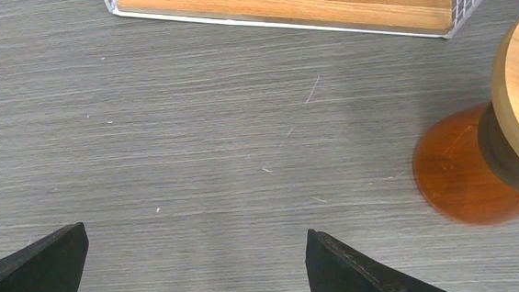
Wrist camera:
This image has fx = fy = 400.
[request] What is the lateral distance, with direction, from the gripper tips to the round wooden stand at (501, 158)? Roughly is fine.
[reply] Right by 18 centimetres.
